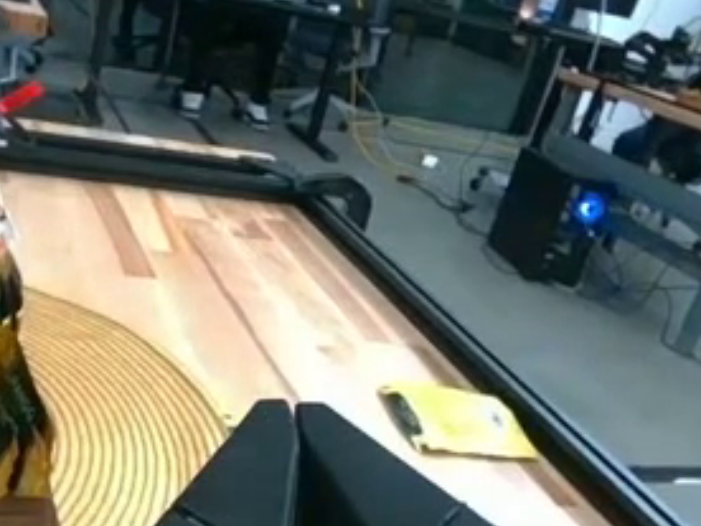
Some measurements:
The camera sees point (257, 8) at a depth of 172.2 in.
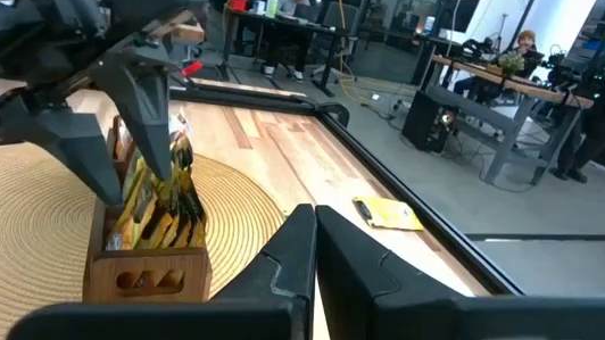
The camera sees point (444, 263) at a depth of 16.5 in.
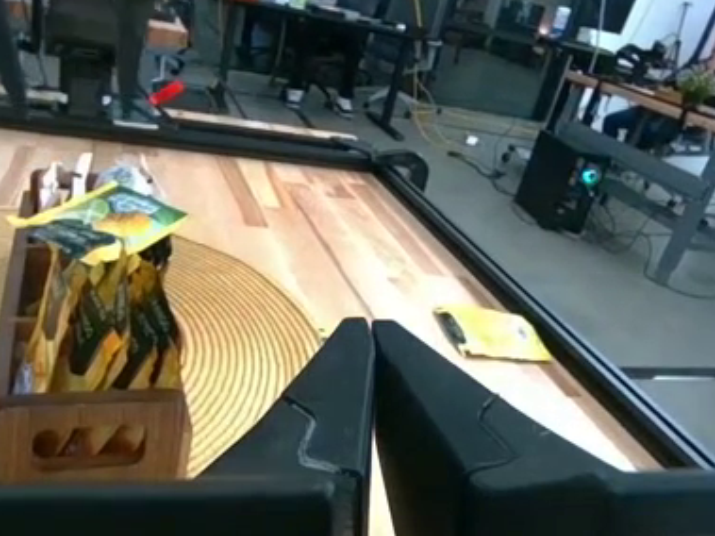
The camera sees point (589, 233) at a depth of 143.1 in.
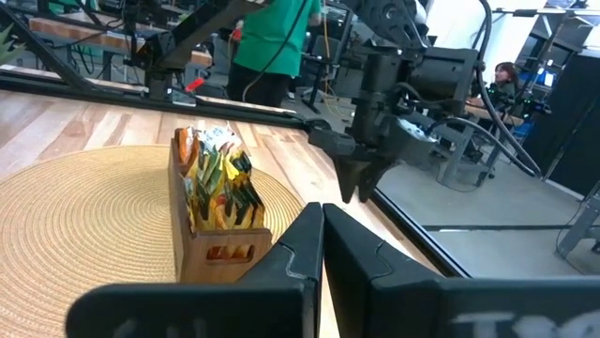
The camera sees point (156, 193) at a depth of 15.4 in.
